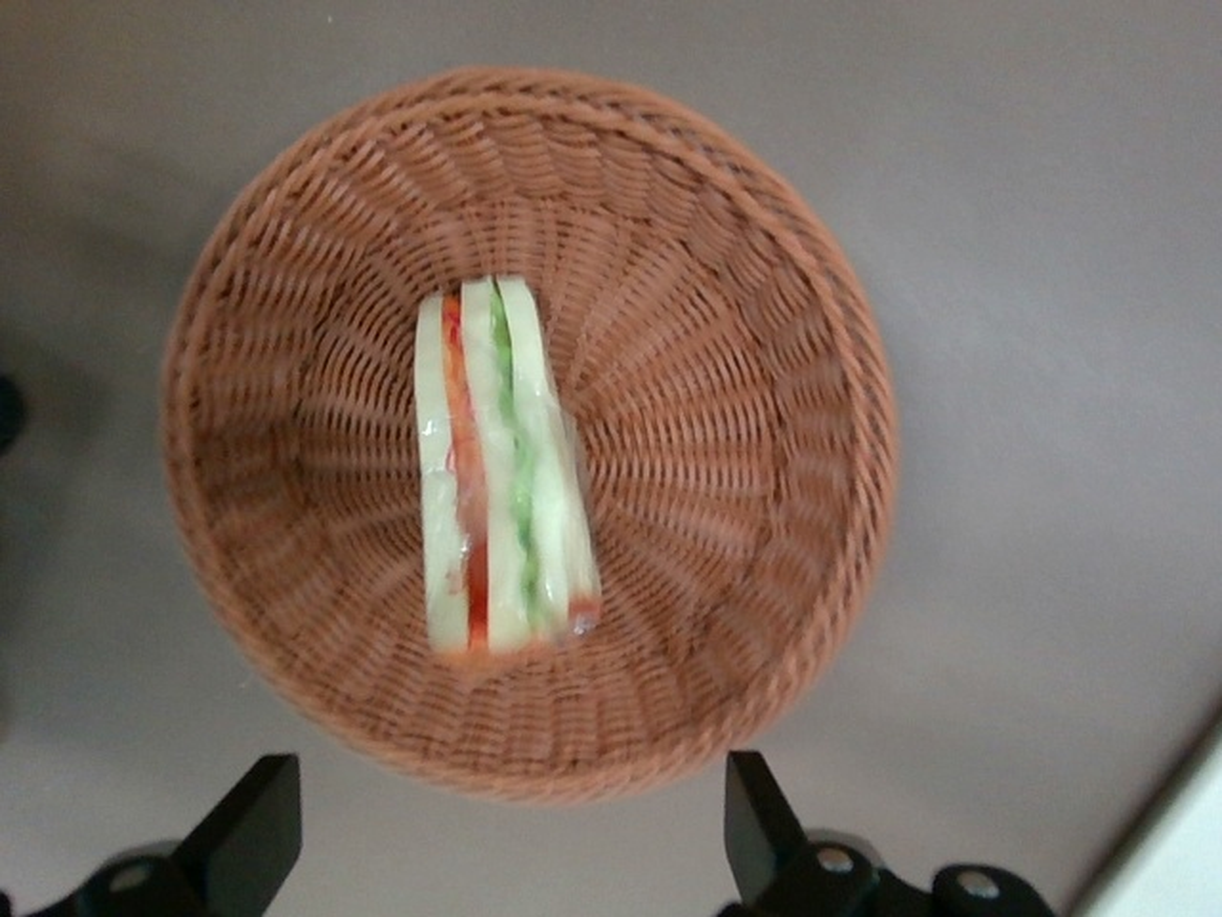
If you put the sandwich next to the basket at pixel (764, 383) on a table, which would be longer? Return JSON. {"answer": "basket"}
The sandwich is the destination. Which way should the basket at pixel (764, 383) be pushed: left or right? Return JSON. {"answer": "left"}
